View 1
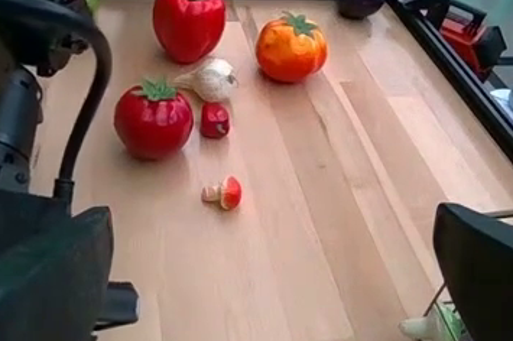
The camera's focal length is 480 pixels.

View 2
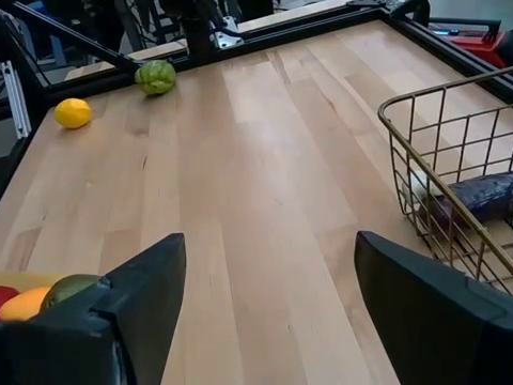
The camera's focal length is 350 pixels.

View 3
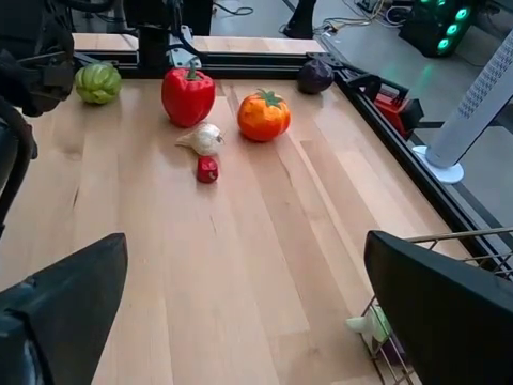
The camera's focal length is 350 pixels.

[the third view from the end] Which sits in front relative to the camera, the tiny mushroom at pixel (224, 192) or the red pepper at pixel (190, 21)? The tiny mushroom at pixel (224, 192) and the red pepper at pixel (190, 21) differ in depth, and the closer of them is the tiny mushroom.
